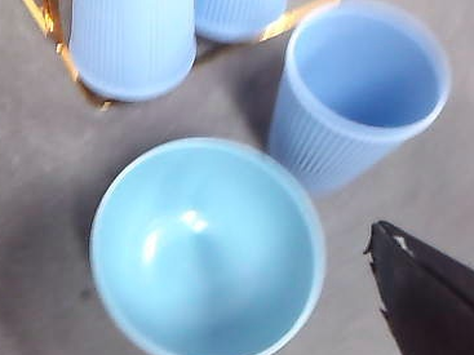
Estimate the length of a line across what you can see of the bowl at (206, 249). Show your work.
Real span ≈ 12.0 cm
Opposite edges: (122, 170), (291, 339)
Span in the image = √((291 - 122)² + (339 - 170)²) = 239 px
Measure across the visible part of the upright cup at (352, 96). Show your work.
Real span ≈ 8.4 cm
Opposite edges: (301, 22), (391, 152)
Span in the image = √((391 - 301)² + (152 - 22)²) = 158 px
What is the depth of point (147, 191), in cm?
33.8
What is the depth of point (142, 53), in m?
0.334
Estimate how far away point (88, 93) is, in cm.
41.6
